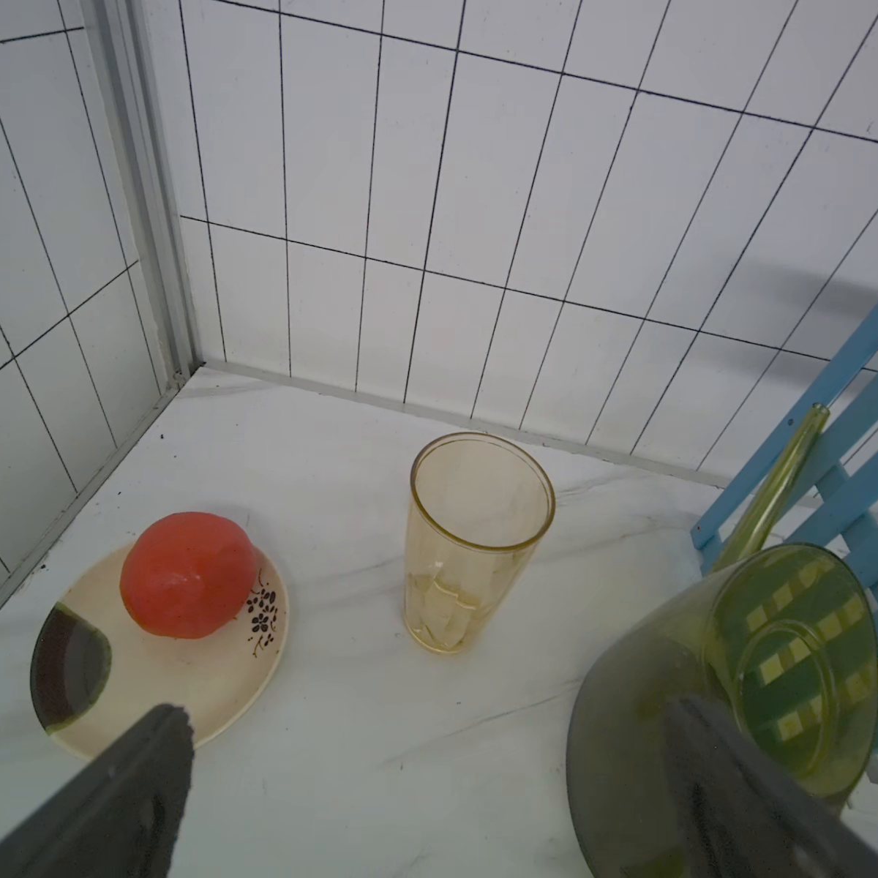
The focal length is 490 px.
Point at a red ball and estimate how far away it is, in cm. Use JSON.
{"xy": [192, 562], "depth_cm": 29.8}
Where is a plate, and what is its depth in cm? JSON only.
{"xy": [104, 669], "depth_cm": 30.9}
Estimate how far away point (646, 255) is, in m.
0.42
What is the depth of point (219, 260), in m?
0.49
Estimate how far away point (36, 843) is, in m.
0.06
